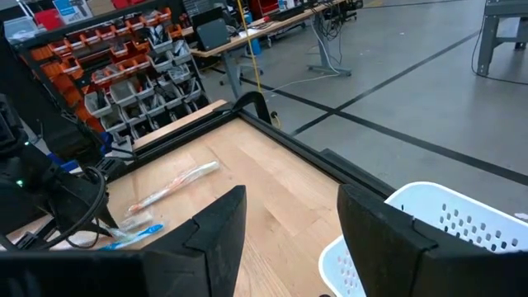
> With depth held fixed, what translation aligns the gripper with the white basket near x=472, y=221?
0.174 m right, then 0.087 m down
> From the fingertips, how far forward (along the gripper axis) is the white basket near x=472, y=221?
0.102 m
